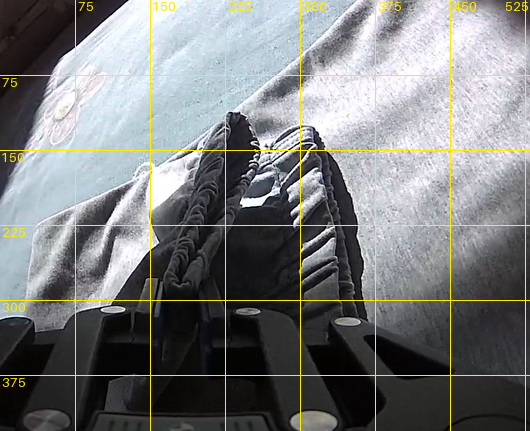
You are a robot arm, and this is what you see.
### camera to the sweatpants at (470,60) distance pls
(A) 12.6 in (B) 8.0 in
B

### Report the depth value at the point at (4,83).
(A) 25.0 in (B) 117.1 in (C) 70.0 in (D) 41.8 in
D

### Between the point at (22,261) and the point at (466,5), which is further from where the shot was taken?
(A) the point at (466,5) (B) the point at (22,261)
B

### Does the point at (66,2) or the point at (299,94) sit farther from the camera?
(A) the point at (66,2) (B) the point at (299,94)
A

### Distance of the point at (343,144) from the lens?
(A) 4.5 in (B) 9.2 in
B

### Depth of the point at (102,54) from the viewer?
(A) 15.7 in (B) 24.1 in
B

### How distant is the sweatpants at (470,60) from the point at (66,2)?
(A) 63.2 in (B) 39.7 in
B

